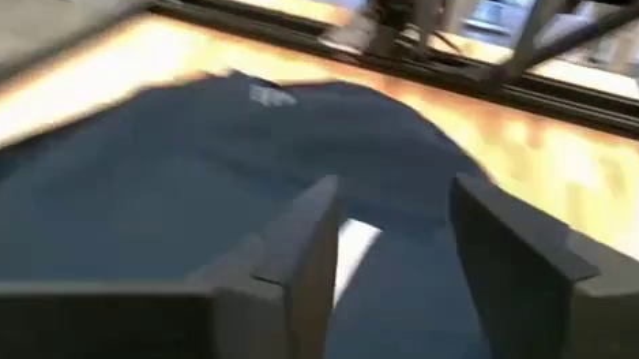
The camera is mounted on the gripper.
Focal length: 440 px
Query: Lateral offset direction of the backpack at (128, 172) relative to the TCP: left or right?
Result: left
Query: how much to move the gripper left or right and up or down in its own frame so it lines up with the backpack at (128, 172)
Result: 5.9 in to the left; 2.5 in down
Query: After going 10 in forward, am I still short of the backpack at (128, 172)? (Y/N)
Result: N
